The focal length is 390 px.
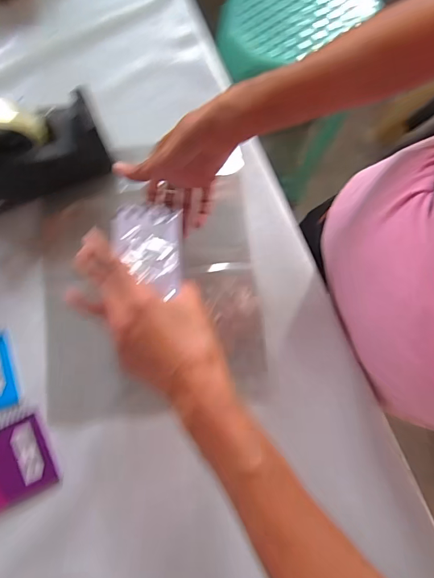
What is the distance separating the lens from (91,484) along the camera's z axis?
428mm

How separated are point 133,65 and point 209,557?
61.0 cm

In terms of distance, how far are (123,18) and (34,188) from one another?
0.972 ft

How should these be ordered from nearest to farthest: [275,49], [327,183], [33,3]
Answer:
1. [33,3]
2. [275,49]
3. [327,183]

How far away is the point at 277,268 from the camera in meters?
0.48

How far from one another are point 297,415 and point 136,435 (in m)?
0.19

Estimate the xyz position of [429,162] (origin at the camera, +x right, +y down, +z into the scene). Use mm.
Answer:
(193, -121, 373)

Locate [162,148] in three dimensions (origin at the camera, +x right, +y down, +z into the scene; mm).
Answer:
(-55, -140, 360)

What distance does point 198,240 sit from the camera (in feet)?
1.55

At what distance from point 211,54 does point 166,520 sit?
581 millimetres

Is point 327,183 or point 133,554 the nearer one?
point 133,554

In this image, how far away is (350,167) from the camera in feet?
4.75

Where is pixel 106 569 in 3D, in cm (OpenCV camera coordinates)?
(-12.0, 28.9, 42.5)

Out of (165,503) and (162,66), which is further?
(162,66)

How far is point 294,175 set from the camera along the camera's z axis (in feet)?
4.08

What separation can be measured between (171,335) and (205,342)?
2.6cm

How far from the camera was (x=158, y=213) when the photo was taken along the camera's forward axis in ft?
1.13

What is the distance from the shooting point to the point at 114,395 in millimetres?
447

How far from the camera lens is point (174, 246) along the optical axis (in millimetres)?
342

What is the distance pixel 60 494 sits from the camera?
42.0 centimetres

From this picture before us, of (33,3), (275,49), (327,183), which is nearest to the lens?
(33,3)

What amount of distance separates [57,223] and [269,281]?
0.27 metres
